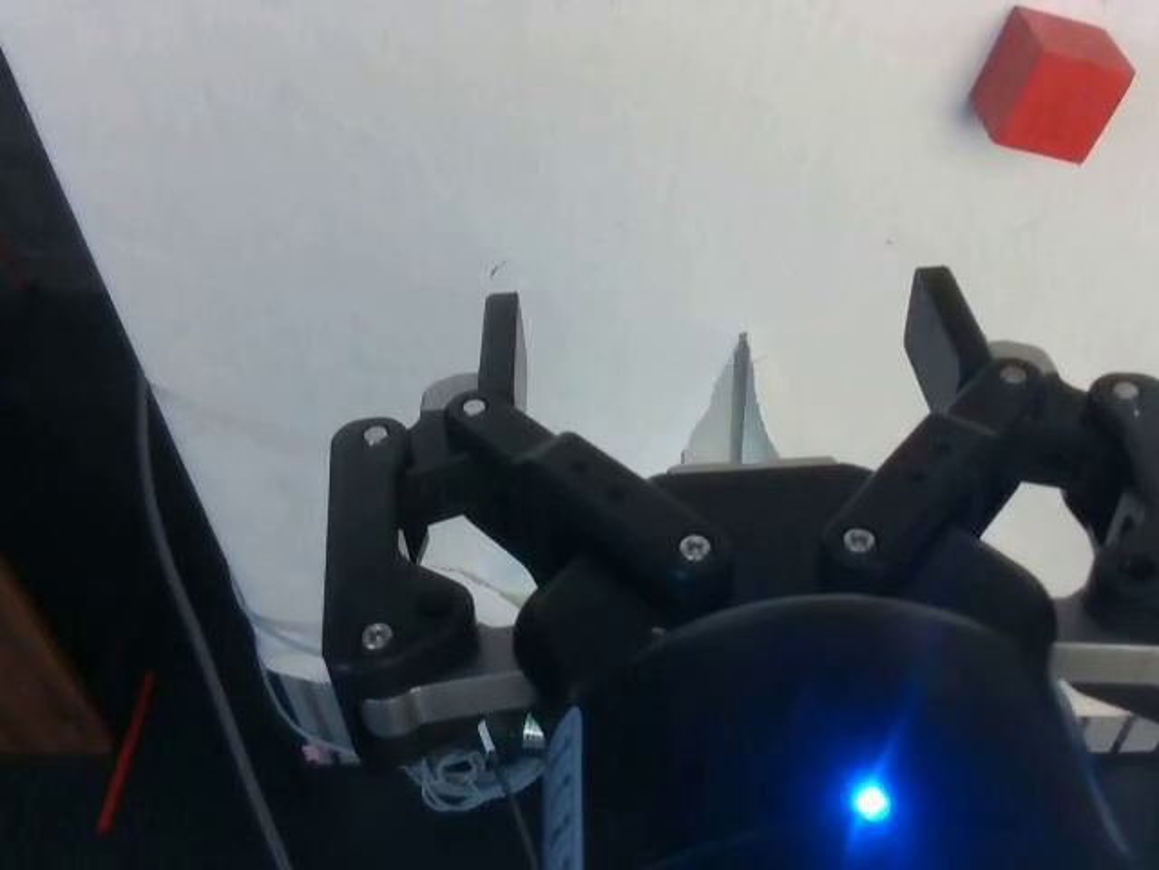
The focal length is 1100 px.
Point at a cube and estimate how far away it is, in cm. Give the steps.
Position in the image: (1053, 82)
Edge pixels: (987, 55), (1110, 117)
Size in the image = √((1110 - 987)² + (117 - 55)²) = 138 px
Real size ≈ 6.8 cm
Depth = focal length · real size / size in the image = 1100 · 6.8 / 138 = 54.2 cm
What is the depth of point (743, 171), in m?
0.602
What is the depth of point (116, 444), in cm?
137.7
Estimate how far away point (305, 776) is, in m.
1.064
